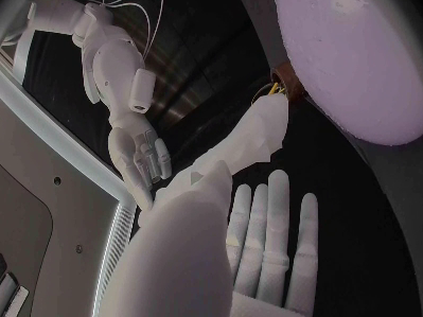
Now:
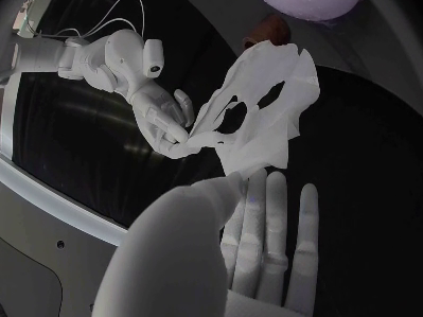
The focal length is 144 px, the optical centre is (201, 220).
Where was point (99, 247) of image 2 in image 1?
[93, 191]
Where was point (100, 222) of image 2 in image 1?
[99, 166]
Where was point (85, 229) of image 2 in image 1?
[83, 170]
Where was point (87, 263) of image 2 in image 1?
[79, 204]
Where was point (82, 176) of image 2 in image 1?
[89, 118]
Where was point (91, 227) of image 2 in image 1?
[90, 170]
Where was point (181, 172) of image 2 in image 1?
[187, 147]
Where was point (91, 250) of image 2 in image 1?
[86, 193]
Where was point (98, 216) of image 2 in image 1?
[98, 160]
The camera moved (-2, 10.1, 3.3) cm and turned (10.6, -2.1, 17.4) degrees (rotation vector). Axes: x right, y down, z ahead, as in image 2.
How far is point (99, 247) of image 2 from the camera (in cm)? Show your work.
Match in image 1: (93, 191)
Lens distortion: too large to triangulate
Depth ≈ 114.4 cm
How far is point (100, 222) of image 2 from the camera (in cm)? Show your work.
Match in image 1: (99, 166)
Lens distortion: too large to triangulate
Depth ≈ 124.3 cm
